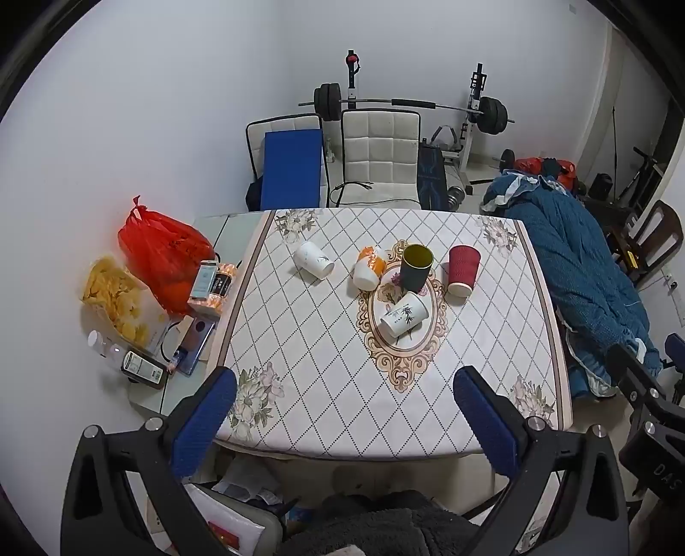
What is the depth value of the point at (400, 77)? I need it in centimeters. Leave out the unit.
Answer:
159.1
What is the depth value of the point at (257, 506)? I need it in centimeters. Leave out the unit.
Answer:
75.5
What is the depth value of the point at (432, 146)? I need it in centimeters. Leave out the unit.
Answer:
200.4
What is the depth value of the point at (213, 153)? I need it in centimeters. Leave out the unit.
Answer:
90.1
What is the depth value of the point at (454, 303)? I need it in centimeters. Leave out the unit.
Answer:
61.3
What is the depth value of the point at (292, 88)? I need it in centimeters. Leave out the unit.
Answer:
163.4
